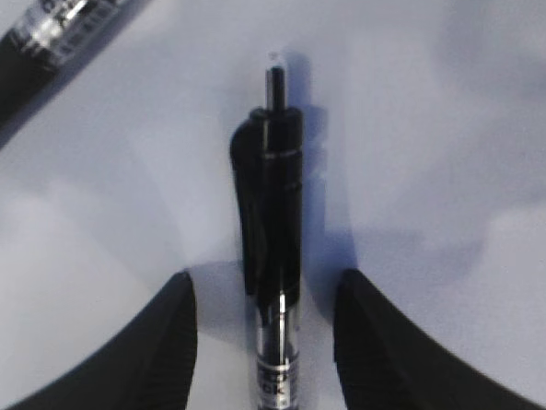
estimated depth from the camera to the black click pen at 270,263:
106 millimeters
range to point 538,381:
130 millimeters
